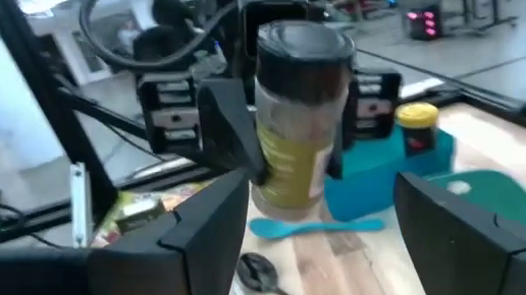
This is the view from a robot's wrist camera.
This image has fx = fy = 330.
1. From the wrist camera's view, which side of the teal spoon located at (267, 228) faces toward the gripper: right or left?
Right.
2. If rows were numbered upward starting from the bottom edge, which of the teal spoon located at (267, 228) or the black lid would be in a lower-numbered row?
The teal spoon.
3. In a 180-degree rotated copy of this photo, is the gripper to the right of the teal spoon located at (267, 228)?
No.
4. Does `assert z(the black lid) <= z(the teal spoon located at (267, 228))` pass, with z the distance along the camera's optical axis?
Yes.
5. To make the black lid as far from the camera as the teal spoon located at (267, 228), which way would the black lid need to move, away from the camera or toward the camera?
Away from the camera.
